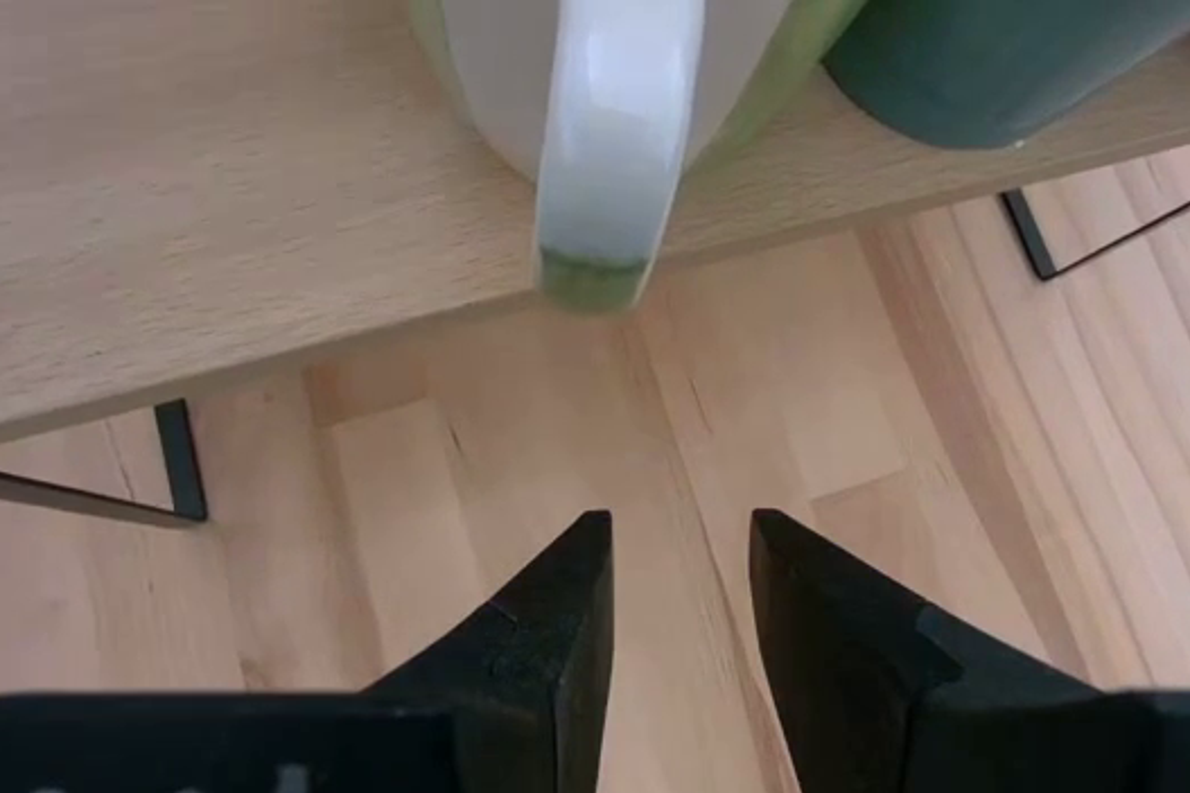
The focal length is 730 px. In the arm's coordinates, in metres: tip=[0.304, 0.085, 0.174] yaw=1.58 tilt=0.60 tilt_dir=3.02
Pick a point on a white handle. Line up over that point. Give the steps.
White handle: pixel (628, 41)
Going straight down, the gripper lands at: (603, 568)
Error right in the image ≈ -0.014 m, after correcting for the viewing angle (in raw pixels, the point is right of the landing spot)
Error up in the image ≈ 0.049 m
Image right, in the arm's axes = (cos(yaw), sin(yaw)) = (cos(1.58), sin(1.58)) = (-0.009, 1.000)
Image up, in the arm's axes = (-sin(yaw), cos(yaw)) = (-1.000, -0.009)
Move = error right * image right + error up * image up = -0.014 * (-0.009, 1.000) + 0.049 * (-1.000, -0.009) = (-0.049, -0.014) m
Target = tip + move = (0.304, 0.085) + (-0.049, -0.014) = (0.255, 0.071) m
Length of the move = sqrt((-0.049)^2 + (-0.014)^2) = 0.051 m
Lined up before the move (within 0.02 m)? 0.051 >= 0.02, so no
